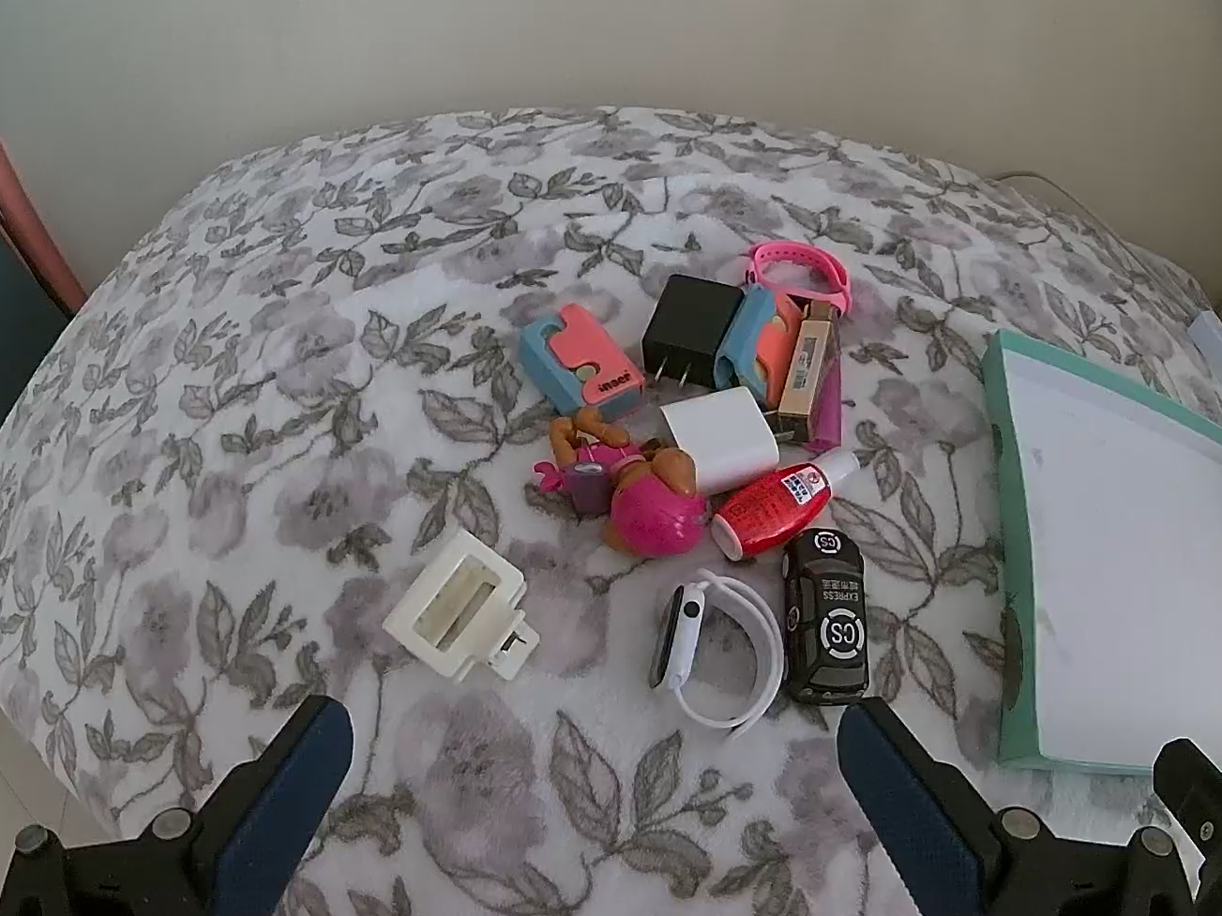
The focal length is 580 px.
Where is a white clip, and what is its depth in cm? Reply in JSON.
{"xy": [455, 618], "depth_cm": 22.0}
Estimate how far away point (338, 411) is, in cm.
30.5
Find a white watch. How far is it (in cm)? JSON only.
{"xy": [731, 596], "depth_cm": 21.6}
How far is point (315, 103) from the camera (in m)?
0.52
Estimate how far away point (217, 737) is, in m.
0.23
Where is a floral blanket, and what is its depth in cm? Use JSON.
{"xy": [575, 893], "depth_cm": 18.8}
